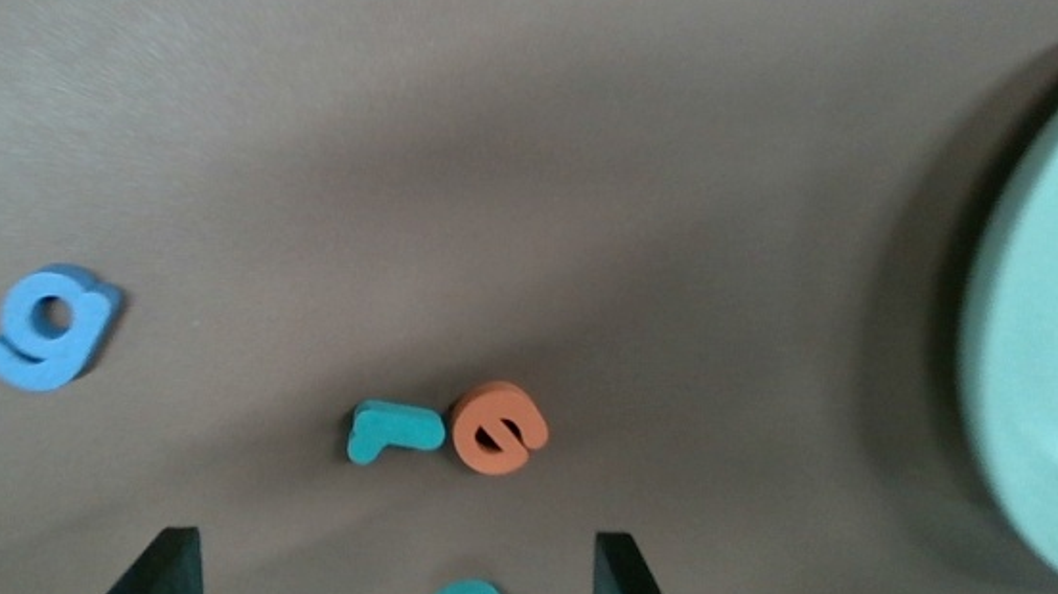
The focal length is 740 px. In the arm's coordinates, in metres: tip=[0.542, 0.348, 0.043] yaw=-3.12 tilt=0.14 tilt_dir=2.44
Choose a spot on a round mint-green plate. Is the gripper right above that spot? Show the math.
Round mint-green plate: at (1012, 299)
Where the gripper would land: (395, 451)
Gap right in the picture ~ 0.177 m
Gap up in the picture ~ 0.042 m
Picture right, in the arm's axes = (cos(yaw), sin(yaw)) = (cos(-3.12), sin(-3.12)) = (-1.000, -0.022)
Picture up, in the arm's axes = (-sin(yaw), cos(yaw)) = (0.022, -1.000)
Move = gap right * picture right + gap up * picture up = 0.177 * (-1.000, -0.022) + 0.042 * (0.022, -1.000) = (-0.176, -0.046) m
Target = tip + move = (0.542, 0.348) + (-0.176, -0.046) = (0.366, 0.302) m
Length of the move = sqrt((-0.176)**2 + (-0.046)**2) = 0.182 m
Lined up (within 0.02 m)? 0.182 >= 0.02, so no
